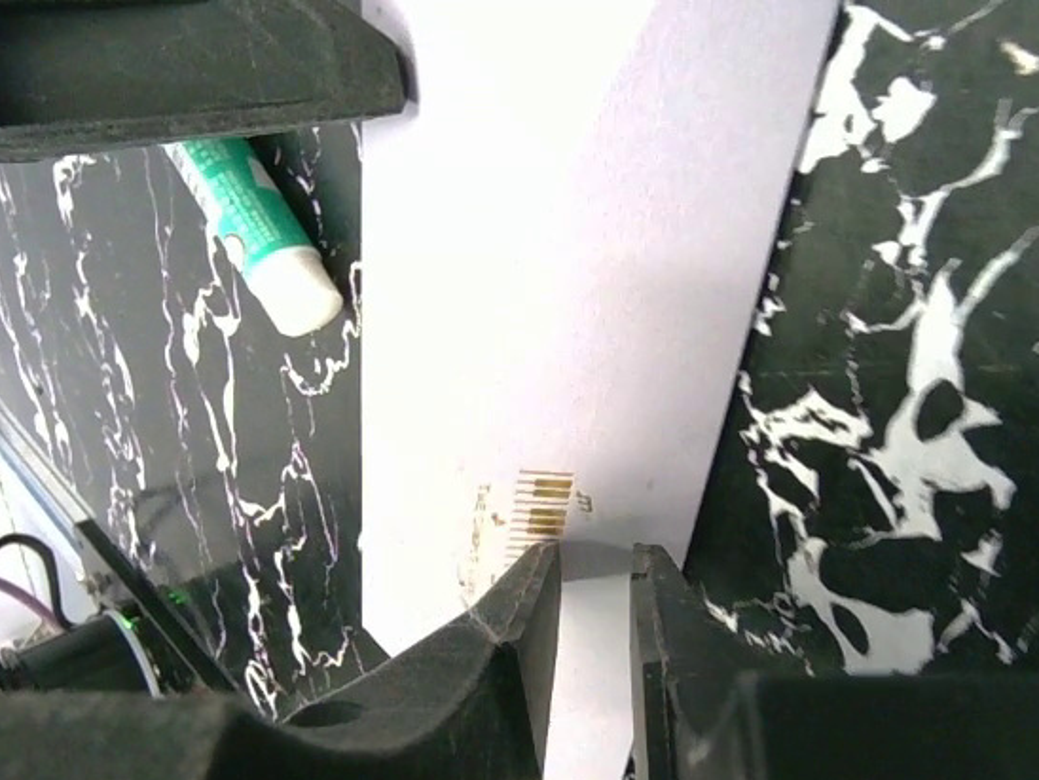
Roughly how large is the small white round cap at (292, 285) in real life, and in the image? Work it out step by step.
Real span ≈ 2.0 cm
Edge pixels: (275, 253), (315, 329)
Apparent span = √((315 − 275)² + (329 − 253)²) = 86 px
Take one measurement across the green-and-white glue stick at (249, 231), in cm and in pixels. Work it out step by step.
Real span ≈ 1.9 cm
Edge pixels: (224, 248), (286, 208)
Apparent span = √((286 − 224)² + (248 − 208)²) = 74 px
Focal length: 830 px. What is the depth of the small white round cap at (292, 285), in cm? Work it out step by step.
Depth = focal length × real span ÷ apparent span = 830 × 2.0 ÷ 86 = 19.3 cm
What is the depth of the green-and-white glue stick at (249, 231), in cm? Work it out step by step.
Depth = focal length × real span ÷ apparent span = 830 × 1.9 ÷ 74 = 21.3 cm
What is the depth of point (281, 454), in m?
0.274
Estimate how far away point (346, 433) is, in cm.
23.8
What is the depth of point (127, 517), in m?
0.431
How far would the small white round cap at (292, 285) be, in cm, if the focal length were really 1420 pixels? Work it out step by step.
Depth = focal length × real span ÷ apparent span = 1420 × 2.0 ÷ 86 = 33.0 cm
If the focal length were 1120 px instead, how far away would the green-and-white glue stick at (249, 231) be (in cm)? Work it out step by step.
Depth = focal length × real span ÷ apparent span = 1120 × 1.9 ÷ 74 = 28.8 cm
